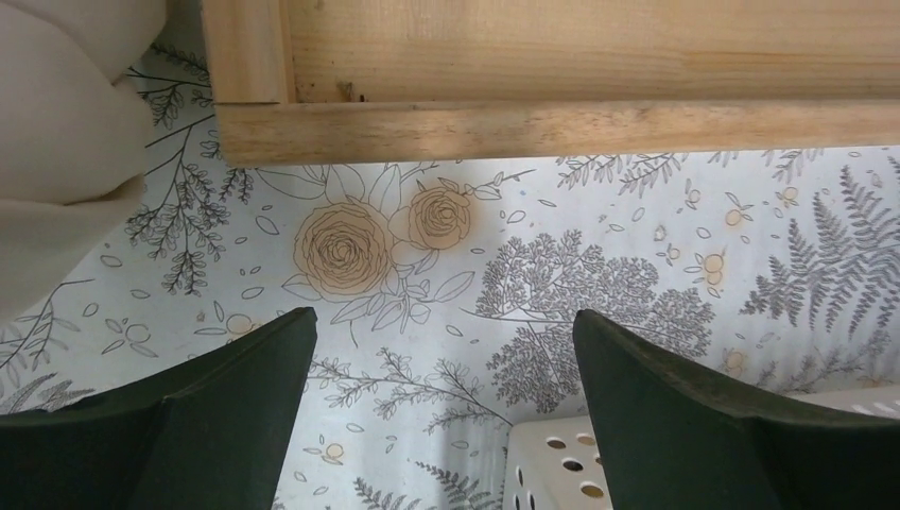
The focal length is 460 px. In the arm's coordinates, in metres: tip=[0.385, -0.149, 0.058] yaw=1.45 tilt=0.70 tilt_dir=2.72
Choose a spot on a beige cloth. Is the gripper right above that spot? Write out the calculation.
Beige cloth: at (76, 124)
Going straight down, the gripper lands at: (420, 281)
Gap right in the image ≈ -0.088 m
Gap up in the image ≈ 0.058 m
Image right, in the arm's axes = (cos(yaw), sin(yaw)) = (cos(1.45), sin(1.45)) = (0.121, 0.993)
Image up, in the arm's axes = (-sin(yaw), cos(yaw)) = (-0.993, 0.121)
Move = gap right * image right + gap up * image up = -0.088 * (0.121, 0.993) + 0.058 * (-0.993, 0.121) = (-0.068, -0.080) m
Target = tip + move = (0.385, -0.149) + (-0.068, -0.080) = (0.317, -0.229) m
Length of the move = sqrt((-0.068)^2 + (-0.080)^2) = 0.105 m
Lined up (within 0.02 m)? 0.105 >= 0.02, so no
